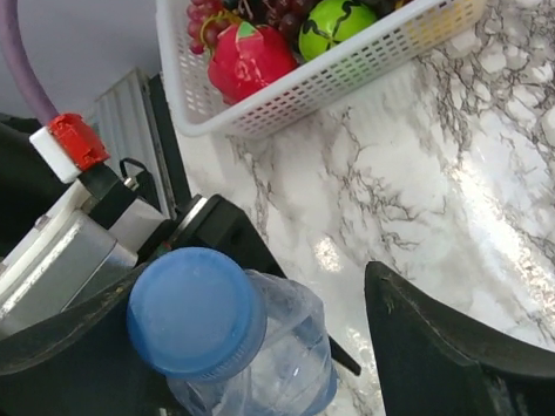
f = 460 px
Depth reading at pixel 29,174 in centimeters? From the viewpoint of this photo, pixel 29,174 is 20.8 centimetres away.
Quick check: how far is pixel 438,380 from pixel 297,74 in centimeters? The Euclidean distance from pixel 438,380 to pixel 297,74 measures 36.3 centimetres.
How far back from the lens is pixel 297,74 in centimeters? Pixel 297,74 is at a depth of 40.9 centimetres.
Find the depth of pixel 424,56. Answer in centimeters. The camera depth at pixel 424,56 is 47.2 centimetres.
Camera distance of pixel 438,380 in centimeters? Measured from the camera, pixel 438,380 is 7.7 centimetres away.
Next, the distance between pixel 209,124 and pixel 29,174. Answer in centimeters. The distance separating pixel 209,124 and pixel 29,174 is roughly 25.0 centimetres.
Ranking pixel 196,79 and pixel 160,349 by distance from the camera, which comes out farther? In this photo, of pixel 196,79 and pixel 160,349, the more distant one is pixel 196,79.
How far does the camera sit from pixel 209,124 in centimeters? The camera is separated from pixel 209,124 by 44.5 centimetres.
